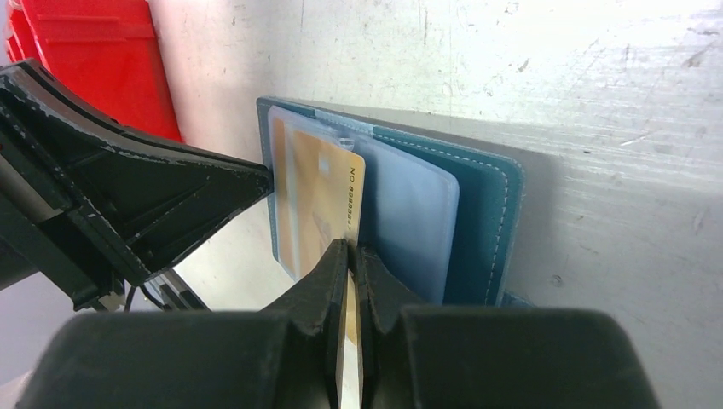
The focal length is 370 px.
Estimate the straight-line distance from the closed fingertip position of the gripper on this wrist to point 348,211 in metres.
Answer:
0.017

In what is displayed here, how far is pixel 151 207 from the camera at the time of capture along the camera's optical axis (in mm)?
176

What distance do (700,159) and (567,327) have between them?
0.078 m

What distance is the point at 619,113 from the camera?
0.090 meters

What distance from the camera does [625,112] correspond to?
0.089 meters

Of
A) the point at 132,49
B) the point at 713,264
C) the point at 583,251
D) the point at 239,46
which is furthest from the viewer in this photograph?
the point at 132,49

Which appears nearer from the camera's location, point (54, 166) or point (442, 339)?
point (442, 339)

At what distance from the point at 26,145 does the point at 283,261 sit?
5.26 inches

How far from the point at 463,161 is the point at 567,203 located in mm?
32

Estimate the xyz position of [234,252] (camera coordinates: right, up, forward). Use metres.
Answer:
(-0.105, -0.041, 0.311)

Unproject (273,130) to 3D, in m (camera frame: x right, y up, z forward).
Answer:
(-0.044, 0.038, 0.191)

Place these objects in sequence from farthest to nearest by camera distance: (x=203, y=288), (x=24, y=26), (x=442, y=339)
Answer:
1. (x=203, y=288)
2. (x=24, y=26)
3. (x=442, y=339)

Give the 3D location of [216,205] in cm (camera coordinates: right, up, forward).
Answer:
(-7.5, -0.1, 19.5)

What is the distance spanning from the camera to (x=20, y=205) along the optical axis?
134 millimetres

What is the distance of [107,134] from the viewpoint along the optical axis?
15.6 centimetres

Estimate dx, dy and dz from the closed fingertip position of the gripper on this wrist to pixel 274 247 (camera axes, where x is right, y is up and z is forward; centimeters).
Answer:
(-5.0, -1.0, 8.7)

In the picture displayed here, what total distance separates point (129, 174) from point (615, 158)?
182mm

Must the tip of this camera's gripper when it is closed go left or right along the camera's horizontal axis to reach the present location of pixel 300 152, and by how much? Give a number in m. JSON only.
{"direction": "left", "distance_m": 0.023}

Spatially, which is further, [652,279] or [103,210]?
[103,210]

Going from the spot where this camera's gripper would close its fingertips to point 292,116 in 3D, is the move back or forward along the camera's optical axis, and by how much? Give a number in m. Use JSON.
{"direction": "forward", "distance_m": 0.024}

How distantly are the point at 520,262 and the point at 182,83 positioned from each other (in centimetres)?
27.9

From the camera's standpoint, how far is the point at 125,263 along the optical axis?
167mm

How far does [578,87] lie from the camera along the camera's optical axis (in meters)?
0.095

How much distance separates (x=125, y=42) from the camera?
279 mm

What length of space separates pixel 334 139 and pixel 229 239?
0.202 metres

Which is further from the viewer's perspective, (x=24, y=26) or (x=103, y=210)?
(x=24, y=26)

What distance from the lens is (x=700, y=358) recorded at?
0.302 ft
